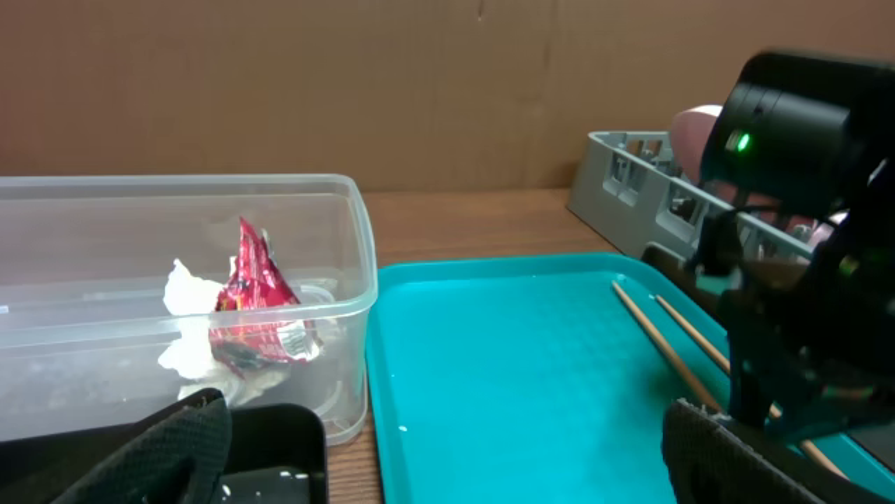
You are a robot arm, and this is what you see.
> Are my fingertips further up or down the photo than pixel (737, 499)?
up
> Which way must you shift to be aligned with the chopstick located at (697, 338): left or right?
right
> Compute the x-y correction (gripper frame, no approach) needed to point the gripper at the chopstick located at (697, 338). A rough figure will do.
21 cm to the right, 16 cm down
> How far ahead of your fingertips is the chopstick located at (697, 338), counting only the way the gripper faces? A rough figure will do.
25 cm
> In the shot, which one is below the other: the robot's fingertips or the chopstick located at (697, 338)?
the robot's fingertips
